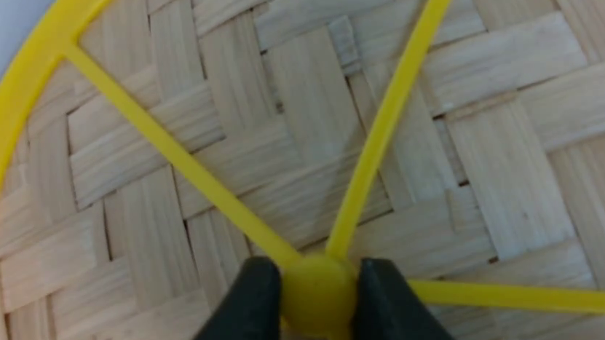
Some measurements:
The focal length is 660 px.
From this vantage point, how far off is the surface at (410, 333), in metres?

0.089 metres.

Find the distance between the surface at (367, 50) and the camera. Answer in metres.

0.120 metres.

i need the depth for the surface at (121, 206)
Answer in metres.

0.127 metres.

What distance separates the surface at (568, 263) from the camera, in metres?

0.109 metres.

